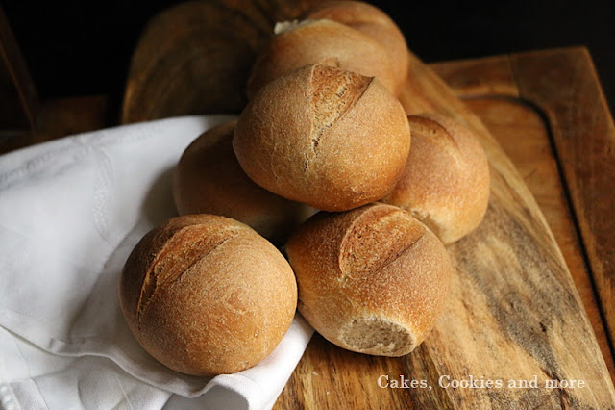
(1) How wide does the hand have to open to take the round bread loaf at <207, 295>? Use centimeters.
Solution: 8.8 cm
